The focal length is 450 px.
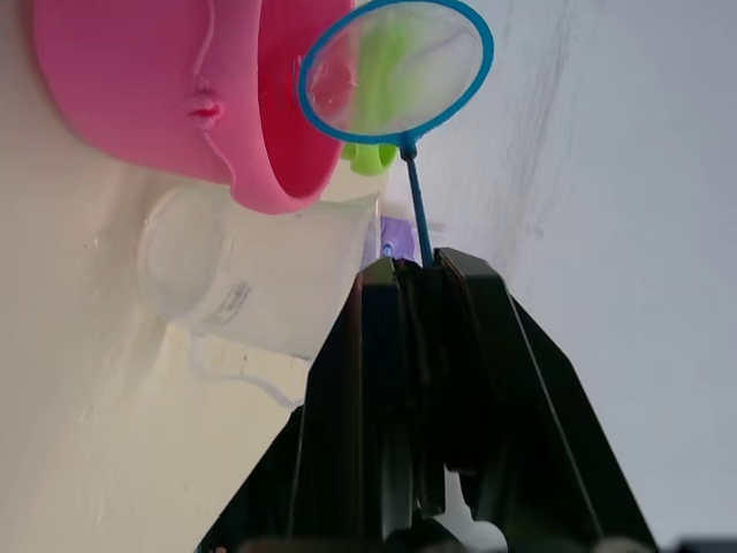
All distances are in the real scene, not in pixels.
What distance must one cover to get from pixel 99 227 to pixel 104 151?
0.034 meters

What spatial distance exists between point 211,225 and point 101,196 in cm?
5.4

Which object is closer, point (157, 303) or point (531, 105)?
point (157, 303)

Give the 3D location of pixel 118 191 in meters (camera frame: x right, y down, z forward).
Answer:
(-0.111, -0.036, 0.198)

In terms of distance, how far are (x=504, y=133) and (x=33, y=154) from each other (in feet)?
2.091

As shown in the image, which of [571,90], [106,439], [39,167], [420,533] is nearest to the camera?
[420,533]

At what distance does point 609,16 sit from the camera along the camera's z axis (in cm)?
59.9

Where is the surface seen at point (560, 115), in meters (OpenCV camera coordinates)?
(0.277, -0.226, 0.645)

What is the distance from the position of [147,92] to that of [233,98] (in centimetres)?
3.1

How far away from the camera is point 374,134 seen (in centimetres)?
17.9

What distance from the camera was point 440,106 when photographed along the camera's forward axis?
17.4 centimetres

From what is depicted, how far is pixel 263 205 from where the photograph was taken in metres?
0.183

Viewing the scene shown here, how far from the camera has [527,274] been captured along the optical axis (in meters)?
0.703

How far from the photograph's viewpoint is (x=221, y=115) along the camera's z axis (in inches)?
5.35

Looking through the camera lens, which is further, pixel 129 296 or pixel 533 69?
pixel 533 69

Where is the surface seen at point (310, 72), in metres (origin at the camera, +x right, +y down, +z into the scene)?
(-0.022, -0.076, 0.170)

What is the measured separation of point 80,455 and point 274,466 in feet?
0.639

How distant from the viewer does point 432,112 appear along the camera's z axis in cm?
17.2

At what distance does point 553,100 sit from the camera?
25.37 inches

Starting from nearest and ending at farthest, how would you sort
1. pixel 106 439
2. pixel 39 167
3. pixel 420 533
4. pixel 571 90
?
pixel 420 533
pixel 39 167
pixel 106 439
pixel 571 90

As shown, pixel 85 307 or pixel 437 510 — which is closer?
pixel 437 510

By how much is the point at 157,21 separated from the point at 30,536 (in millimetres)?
217

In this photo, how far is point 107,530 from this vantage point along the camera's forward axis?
233 mm
